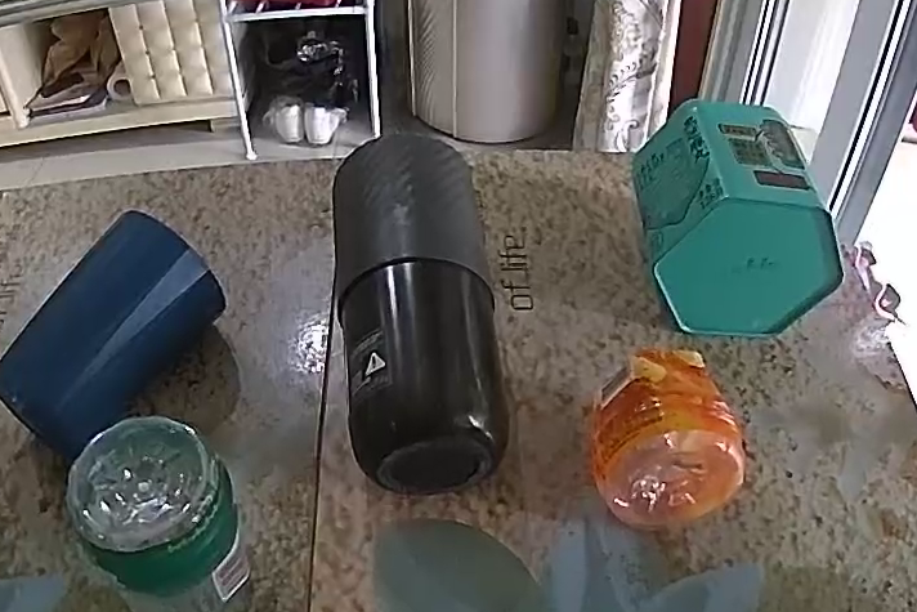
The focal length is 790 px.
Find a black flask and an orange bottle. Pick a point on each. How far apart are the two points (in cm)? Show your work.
Black flask: at (410, 241), depth ≈ 35.2 cm
Orange bottle: at (667, 438), depth ≈ 30.1 cm
Offset in the image plane ≈ 13.4 cm
Depth offset = 35.2 - 30.1 = 5.1 cm
Straight-line distance = √(offset in the image plane² + depth offset²) = √(13.4² + 5.1²) = 14.3 cm
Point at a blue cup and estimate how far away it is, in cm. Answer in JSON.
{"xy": [144, 294], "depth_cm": 36.2}
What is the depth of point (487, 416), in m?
0.319
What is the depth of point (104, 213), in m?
0.494
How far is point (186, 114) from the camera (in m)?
1.749
